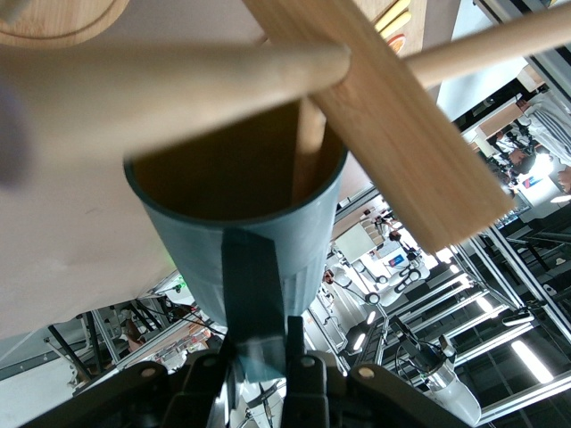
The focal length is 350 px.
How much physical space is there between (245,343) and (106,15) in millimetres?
297

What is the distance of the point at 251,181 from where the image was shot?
177mm

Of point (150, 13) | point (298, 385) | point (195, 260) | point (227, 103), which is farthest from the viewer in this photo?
point (150, 13)

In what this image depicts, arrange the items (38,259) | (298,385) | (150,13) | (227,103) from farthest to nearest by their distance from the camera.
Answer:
(38,259), (150,13), (298,385), (227,103)

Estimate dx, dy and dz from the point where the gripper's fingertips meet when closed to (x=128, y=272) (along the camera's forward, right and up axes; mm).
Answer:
(729, -403, -79)

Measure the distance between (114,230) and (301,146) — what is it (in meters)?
0.625

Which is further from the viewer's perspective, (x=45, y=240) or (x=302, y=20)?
(x=45, y=240)

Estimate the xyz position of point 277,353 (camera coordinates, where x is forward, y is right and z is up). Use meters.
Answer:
(0.118, -0.004, -0.047)

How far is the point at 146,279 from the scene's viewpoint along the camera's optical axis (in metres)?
1.042

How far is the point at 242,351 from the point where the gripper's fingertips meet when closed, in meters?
0.051

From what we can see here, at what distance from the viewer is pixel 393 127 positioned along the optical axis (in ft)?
0.277

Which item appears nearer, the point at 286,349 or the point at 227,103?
the point at 227,103

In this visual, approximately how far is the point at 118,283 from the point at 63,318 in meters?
0.173

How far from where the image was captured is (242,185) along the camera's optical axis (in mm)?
178

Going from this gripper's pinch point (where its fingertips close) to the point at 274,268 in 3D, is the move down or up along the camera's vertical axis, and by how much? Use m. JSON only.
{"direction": "up", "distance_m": 0.047}

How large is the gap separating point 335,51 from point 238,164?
9.3cm

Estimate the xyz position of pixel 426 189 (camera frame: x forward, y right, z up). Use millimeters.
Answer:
(84, 34, 7)

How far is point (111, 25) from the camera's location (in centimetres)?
29.9

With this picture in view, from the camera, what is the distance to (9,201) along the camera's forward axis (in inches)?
16.52

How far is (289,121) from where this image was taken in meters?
0.146

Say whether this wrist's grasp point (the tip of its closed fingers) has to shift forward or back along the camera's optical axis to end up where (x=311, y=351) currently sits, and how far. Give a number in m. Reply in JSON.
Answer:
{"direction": "back", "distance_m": 0.039}

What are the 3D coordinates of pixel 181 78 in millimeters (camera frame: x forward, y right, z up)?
(75, -23, 31)

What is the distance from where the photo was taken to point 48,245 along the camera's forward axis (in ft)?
1.839

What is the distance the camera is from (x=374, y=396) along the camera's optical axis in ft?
0.326

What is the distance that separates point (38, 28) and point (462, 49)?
0.307 metres

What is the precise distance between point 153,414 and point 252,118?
0.115 meters

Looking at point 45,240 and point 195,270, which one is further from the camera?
point 45,240
